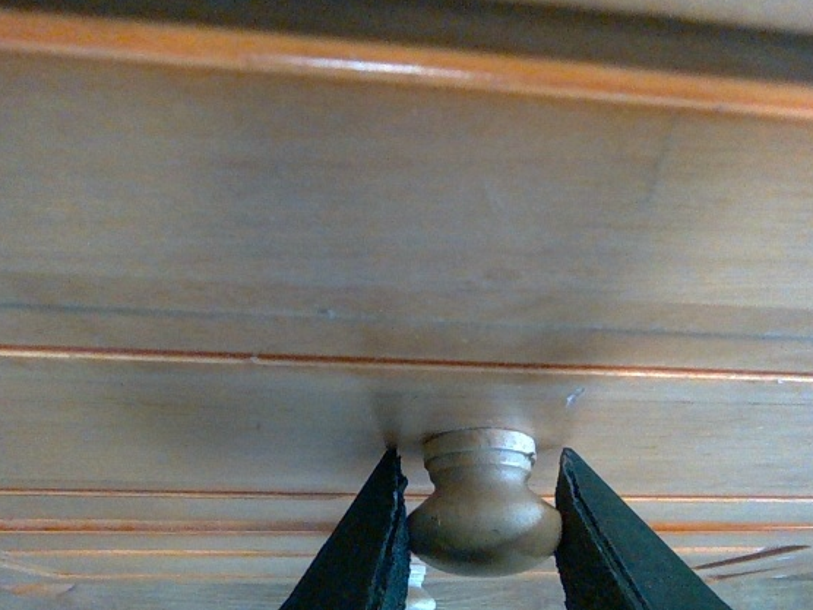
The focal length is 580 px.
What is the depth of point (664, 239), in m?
0.05
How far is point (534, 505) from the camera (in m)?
0.09
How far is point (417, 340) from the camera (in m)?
0.06
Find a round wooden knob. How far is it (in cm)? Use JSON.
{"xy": [484, 508], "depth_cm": 8.3}
